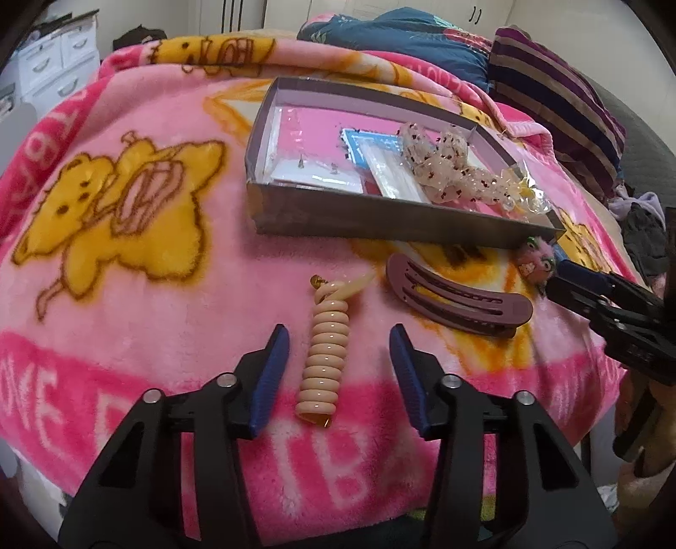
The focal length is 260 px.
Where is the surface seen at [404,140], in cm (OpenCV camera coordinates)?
(5.5, -10.6, 19.1)

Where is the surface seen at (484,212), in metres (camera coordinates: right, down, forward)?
(0.148, -0.058, 0.228)

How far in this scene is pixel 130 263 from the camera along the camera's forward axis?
12.1 centimetres

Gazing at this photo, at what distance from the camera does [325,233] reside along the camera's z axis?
16.1 cm

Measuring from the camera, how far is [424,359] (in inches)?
3.61

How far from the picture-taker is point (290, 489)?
0.273 feet

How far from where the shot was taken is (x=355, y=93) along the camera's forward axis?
27.5 centimetres

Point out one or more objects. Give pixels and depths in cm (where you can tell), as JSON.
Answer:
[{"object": "pink blanket", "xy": [148, 321], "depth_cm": 10.8}, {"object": "peach spiral hair tie", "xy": [323, 351]}, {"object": "beaded sheer bow", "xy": [444, 165], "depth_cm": 17.4}]

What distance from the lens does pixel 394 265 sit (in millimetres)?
149

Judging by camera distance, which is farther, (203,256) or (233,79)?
(233,79)

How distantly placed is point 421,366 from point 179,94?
411 millimetres

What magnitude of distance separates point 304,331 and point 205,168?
0.157 m

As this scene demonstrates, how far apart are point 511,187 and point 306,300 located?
0.246 meters

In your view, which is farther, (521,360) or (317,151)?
(317,151)

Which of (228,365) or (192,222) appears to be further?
(192,222)

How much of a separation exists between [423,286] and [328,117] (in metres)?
0.230

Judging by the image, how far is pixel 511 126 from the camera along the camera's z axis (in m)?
0.436

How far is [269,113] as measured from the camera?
21.5 centimetres
